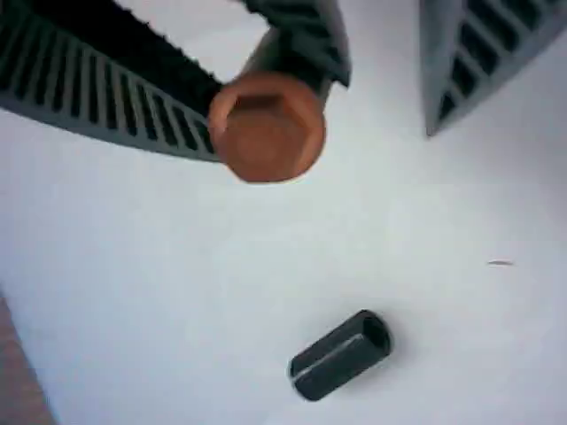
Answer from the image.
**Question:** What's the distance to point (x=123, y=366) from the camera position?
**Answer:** I'd estimate 22.2 cm.

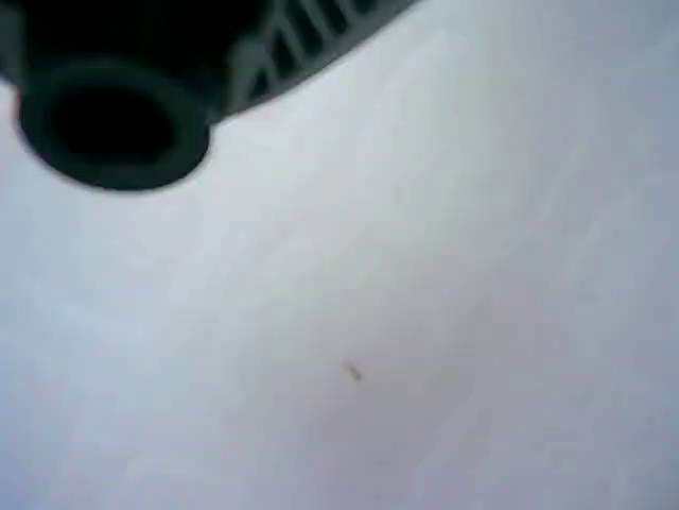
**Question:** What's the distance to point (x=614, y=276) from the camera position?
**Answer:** I'd estimate 17.8 cm.

